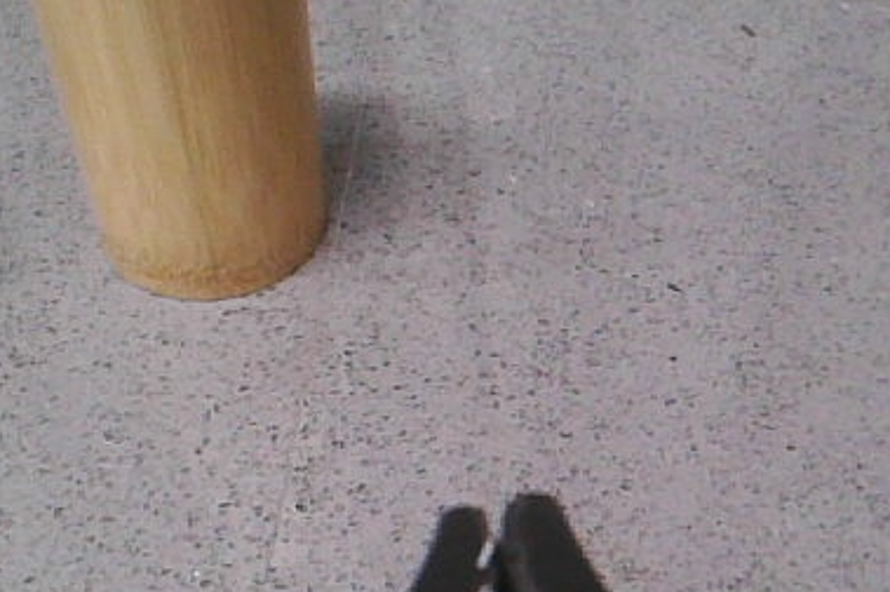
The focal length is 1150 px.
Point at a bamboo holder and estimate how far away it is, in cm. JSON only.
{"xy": [226, 52], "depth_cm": 33.4}
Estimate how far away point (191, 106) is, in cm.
34.0
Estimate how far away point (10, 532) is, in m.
0.328
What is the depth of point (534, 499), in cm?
11.5
